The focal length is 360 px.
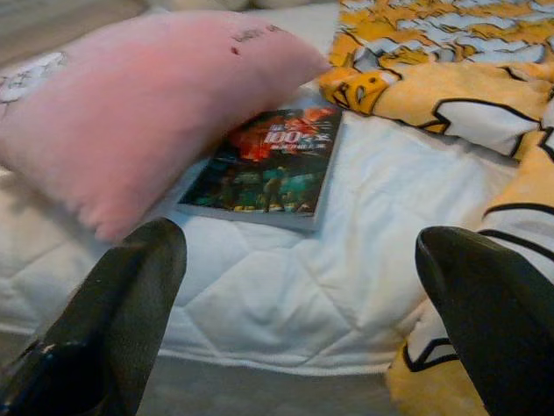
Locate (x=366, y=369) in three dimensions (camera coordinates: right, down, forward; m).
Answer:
(0.072, 0.130, 0.286)

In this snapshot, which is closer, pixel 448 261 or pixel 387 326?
pixel 448 261

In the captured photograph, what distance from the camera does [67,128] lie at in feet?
0.95

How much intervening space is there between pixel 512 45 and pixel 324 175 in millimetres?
549

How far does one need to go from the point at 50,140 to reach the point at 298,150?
233 millimetres

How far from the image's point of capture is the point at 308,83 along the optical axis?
569 millimetres

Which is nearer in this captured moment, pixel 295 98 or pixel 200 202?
pixel 200 202

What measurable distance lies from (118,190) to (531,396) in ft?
0.93

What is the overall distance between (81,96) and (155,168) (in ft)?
0.30

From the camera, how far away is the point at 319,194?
1.083 ft

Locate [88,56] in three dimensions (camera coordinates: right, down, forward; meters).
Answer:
(-0.187, -0.149, 0.349)

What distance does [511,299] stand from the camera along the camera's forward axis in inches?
2.60

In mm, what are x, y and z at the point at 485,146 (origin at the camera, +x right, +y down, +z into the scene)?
(209, -62, 356)

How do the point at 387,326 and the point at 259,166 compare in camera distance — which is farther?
the point at 259,166

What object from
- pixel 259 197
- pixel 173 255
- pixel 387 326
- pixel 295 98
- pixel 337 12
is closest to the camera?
pixel 173 255

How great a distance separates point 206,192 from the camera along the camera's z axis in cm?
36.4

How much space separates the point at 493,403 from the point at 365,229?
0.24 metres

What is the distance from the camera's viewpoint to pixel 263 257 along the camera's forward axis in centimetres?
31.2

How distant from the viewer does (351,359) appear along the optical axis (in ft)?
0.94

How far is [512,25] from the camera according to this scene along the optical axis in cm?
74.9

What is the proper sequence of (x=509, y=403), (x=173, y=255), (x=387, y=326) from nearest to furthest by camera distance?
(x=509, y=403) → (x=173, y=255) → (x=387, y=326)

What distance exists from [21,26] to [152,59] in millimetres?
844

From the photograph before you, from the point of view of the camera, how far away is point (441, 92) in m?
0.40
